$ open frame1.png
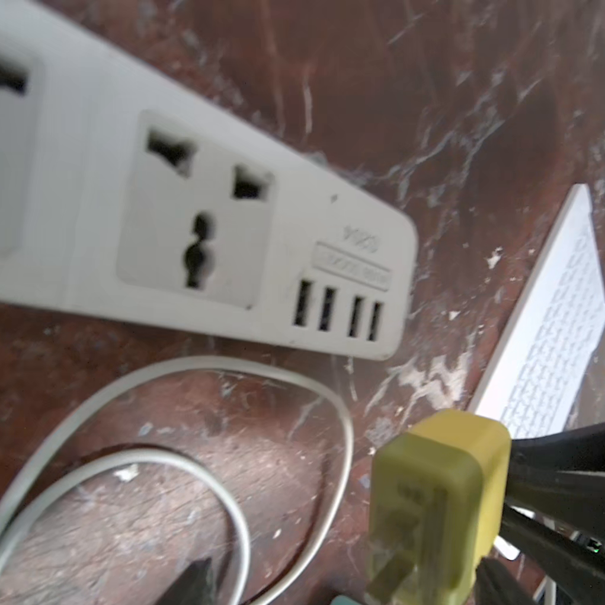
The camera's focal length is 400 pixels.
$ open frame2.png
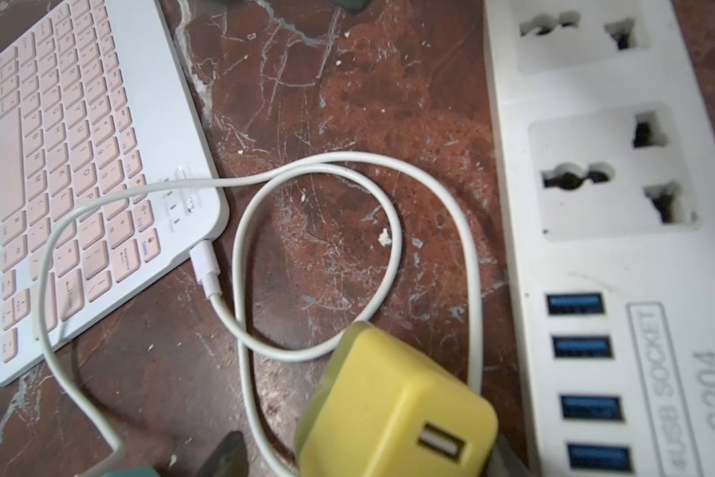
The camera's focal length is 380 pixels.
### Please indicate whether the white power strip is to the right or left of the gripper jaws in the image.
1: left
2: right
2

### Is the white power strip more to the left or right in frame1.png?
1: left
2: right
1

